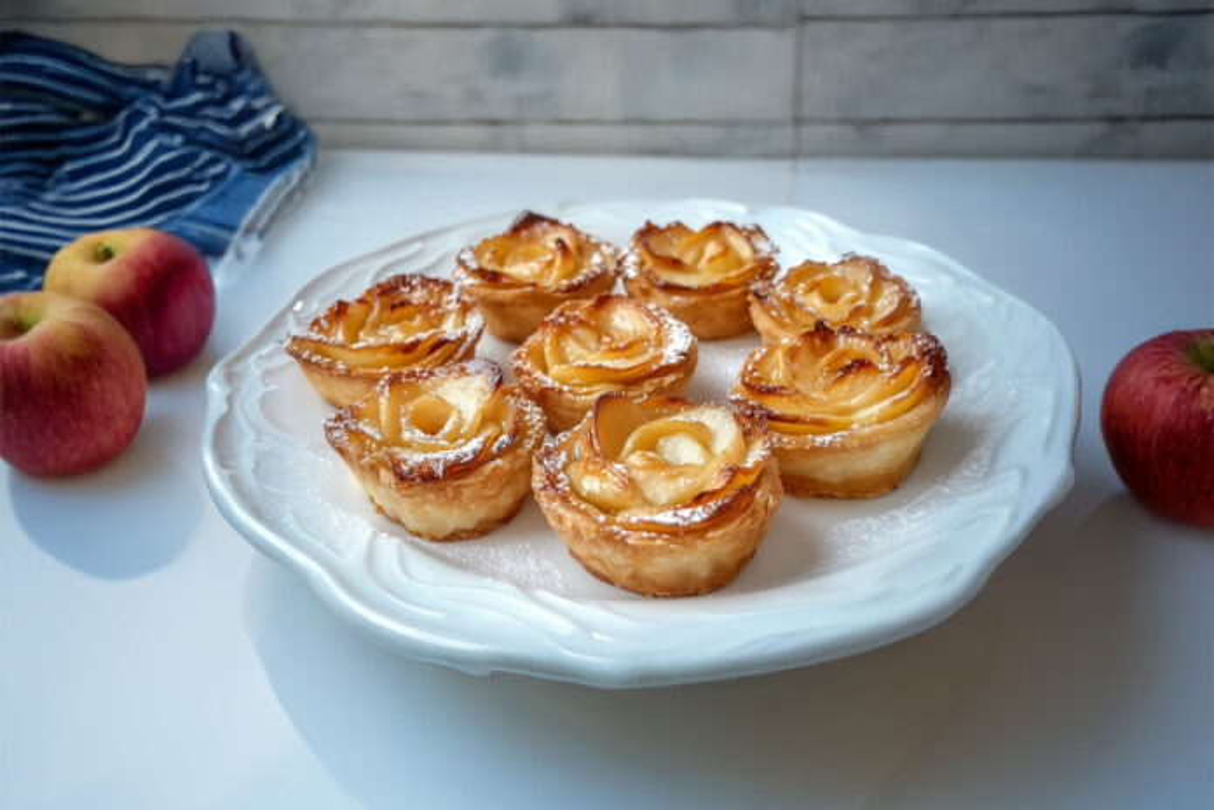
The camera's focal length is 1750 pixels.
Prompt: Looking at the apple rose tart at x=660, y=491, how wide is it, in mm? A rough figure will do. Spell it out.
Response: Seventy-nine millimetres.

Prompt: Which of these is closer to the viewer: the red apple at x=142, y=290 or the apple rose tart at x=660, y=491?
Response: The apple rose tart.

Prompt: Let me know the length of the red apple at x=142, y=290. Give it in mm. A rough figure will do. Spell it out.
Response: Sixty-nine millimetres.

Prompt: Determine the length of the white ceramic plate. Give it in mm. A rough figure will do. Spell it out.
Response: Two hundred seventy-five millimetres.

